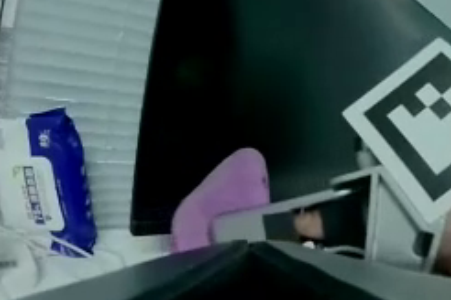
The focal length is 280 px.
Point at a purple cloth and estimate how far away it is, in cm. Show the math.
Pixel: (237, 185)
Edge pixels: (173, 232), (264, 168)
Span in pixels = sqrt((264 - 173)^2 + (232 - 168)^2) = 111 px
Physical span ≈ 8.8 cm
Distance from the camera = focal length * physical span / span in pixels = 280 * 8.8 / 111 = 22.2 cm
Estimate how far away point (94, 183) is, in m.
0.378
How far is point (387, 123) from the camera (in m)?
0.116
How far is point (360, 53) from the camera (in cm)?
36.9
